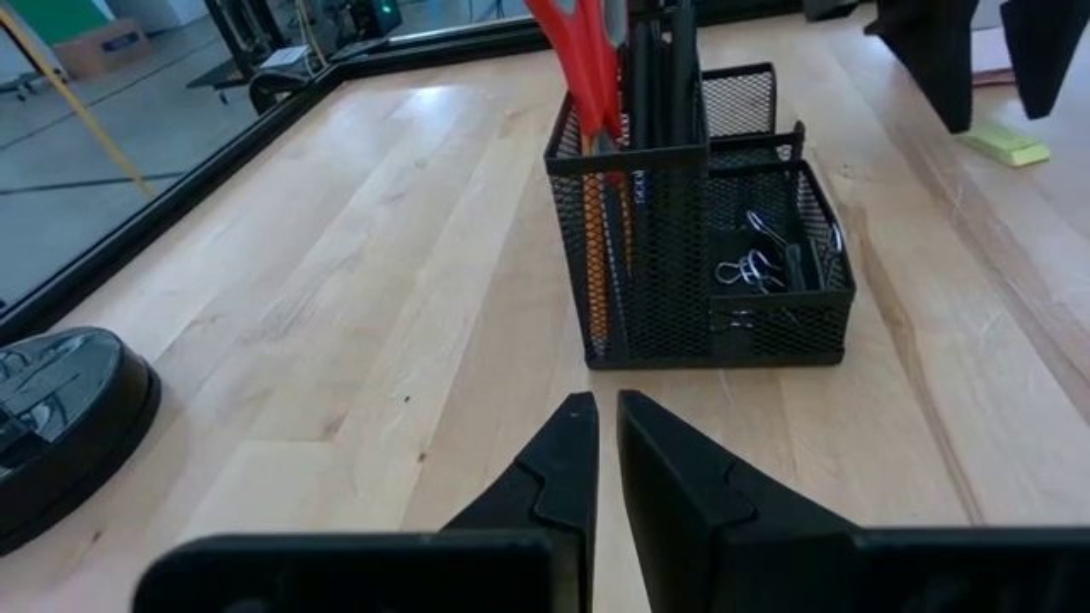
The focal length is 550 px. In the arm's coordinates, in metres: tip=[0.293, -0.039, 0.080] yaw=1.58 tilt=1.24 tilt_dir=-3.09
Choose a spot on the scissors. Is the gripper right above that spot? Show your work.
Scissors: at (579, 68)
Where the gripper would land: (625, 607)
Error right in the image ≈ 0.006 m (as if seen from straight overhead; perspective puts the point's pixel left of the landing spot)
Error up in the image ≈ 0.163 m
Image right, in the arm's axes = (cos(yaw), sin(yaw)) = (cos(1.58), sin(1.58)) = (-0.009, 1.000)
Image up, in the arm's axes = (-sin(yaw), cos(yaw)) = (-1.000, -0.009)
Move = error right * image right + error up * image up = 0.006 * (-0.009, 1.000) + 0.163 * (-1.000, -0.009) = (-0.163, 0.005) m
New position = tip + move = (0.293, -0.039) + (-0.163, 0.005) = (0.130, -0.034) m
Distance to move = sqrt((-0.163)^2 + 0.005^2) = 0.163 m
Lined up (within 0.02 m)? 0.163 >= 0.02, so no
